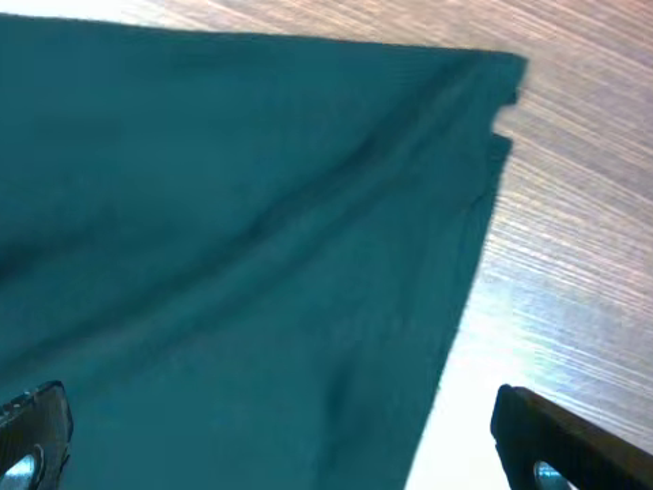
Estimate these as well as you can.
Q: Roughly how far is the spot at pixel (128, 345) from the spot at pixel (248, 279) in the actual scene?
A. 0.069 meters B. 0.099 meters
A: A. 0.069 meters
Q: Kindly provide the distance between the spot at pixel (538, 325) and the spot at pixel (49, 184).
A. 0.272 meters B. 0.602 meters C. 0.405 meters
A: A. 0.272 meters
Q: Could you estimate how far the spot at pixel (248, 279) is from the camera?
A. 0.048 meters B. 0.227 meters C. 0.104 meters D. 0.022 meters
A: B. 0.227 meters
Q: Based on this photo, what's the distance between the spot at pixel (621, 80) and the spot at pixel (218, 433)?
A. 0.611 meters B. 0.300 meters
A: B. 0.300 meters
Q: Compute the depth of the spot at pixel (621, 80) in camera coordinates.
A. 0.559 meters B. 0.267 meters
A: B. 0.267 meters
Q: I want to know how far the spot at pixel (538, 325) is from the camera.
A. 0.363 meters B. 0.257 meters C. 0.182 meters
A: B. 0.257 meters
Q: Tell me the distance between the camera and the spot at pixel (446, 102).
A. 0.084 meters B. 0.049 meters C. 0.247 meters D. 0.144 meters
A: C. 0.247 meters
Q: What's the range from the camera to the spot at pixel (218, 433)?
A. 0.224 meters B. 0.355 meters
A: A. 0.224 meters
